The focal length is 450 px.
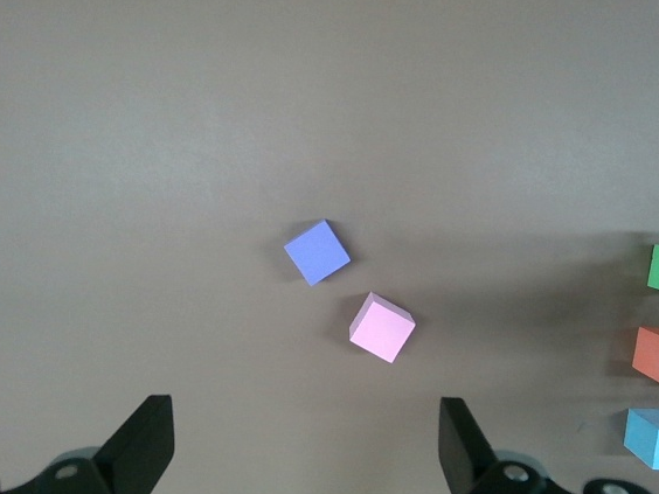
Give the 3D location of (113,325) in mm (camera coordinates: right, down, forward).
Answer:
(-302, 110, 633)

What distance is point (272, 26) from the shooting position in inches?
23.09

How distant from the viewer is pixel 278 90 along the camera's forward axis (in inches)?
23.50

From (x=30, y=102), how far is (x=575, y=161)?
2.401 ft

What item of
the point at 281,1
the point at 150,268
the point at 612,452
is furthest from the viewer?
the point at 612,452

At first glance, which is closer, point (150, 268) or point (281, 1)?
point (281, 1)

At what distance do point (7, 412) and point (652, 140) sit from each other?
3.225 feet

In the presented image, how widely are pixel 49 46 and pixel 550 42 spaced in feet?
2.15

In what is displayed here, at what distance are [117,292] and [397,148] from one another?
0.43m

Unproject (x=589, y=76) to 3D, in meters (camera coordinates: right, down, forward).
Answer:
(0.348, -0.228, 0.599)

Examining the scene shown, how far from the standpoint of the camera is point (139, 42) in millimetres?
587

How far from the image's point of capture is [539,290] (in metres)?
0.63

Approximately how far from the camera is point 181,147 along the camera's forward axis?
0.60 meters

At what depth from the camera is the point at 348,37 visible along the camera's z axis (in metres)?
0.59

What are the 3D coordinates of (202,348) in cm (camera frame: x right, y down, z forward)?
(-17.9, 14.4, 63.8)

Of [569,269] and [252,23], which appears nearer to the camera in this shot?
[252,23]

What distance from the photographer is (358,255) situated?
0.62m

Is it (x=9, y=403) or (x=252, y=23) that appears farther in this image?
(x=9, y=403)

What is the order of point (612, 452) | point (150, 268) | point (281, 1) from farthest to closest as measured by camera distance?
point (612, 452) > point (150, 268) > point (281, 1)

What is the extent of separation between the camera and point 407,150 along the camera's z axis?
609 millimetres

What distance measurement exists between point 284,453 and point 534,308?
41.8 centimetres

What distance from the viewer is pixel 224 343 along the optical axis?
2.093ft

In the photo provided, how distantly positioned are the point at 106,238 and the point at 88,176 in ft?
0.28
